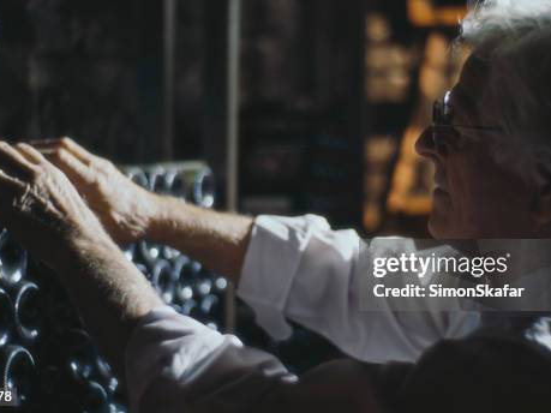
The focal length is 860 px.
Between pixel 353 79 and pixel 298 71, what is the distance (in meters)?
1.61

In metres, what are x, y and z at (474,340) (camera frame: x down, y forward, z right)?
(0.17, 1.07, 0.25)

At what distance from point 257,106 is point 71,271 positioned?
9.08ft

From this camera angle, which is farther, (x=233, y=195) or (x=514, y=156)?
(x=233, y=195)

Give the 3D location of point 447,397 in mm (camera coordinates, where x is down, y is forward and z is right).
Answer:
(232, 1037, 208)

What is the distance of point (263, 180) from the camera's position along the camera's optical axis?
3.62 meters

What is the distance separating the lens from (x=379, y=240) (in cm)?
183

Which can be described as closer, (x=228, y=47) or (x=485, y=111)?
(x=485, y=111)

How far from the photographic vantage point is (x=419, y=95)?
200 inches

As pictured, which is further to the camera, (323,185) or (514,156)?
(323,185)

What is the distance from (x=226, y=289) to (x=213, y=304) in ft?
0.26

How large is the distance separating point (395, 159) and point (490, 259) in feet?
12.3

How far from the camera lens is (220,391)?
3.56 ft

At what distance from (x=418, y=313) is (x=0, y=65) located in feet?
3.15

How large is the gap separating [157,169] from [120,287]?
2.33 ft

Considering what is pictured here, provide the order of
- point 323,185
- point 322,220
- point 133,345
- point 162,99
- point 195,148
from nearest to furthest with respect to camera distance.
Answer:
point 133,345, point 322,220, point 162,99, point 323,185, point 195,148

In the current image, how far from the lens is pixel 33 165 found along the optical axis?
124cm

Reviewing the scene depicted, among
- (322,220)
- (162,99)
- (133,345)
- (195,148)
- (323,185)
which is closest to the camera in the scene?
(133,345)

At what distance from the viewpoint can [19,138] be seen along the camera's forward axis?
1.75 m

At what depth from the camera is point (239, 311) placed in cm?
266

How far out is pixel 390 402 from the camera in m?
1.06

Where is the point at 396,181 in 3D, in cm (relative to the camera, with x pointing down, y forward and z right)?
(-14, 503, 71)

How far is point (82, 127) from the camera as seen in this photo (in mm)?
1973
